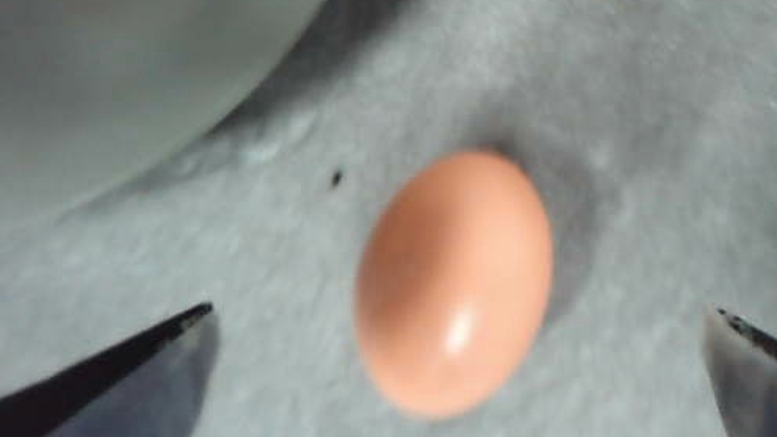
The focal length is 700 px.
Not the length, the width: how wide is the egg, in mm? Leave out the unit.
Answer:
42
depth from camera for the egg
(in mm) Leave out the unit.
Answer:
146
